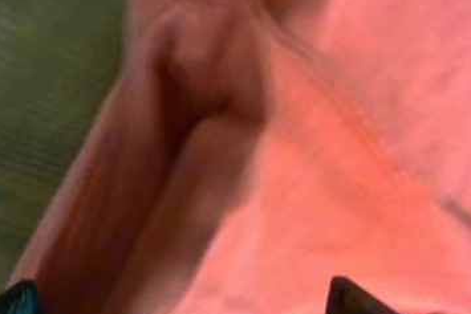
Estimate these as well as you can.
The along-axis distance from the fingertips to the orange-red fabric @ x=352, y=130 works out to 3.3 inches.
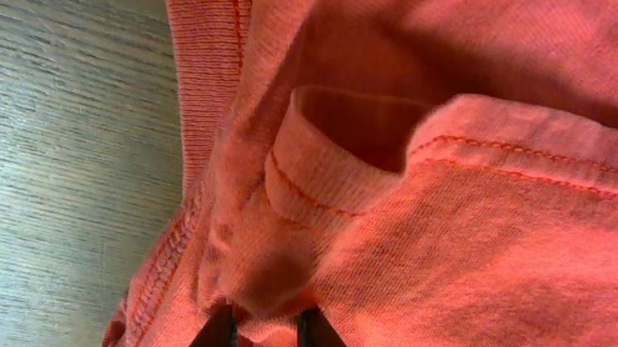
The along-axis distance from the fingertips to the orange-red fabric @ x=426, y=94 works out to 1.0 inches.
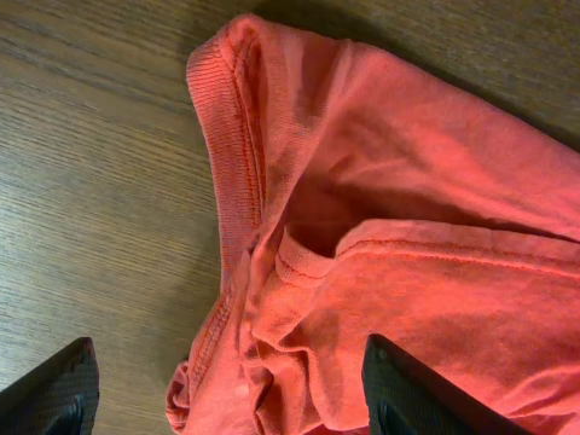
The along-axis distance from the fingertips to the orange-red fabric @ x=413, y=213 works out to 3.2 inches.
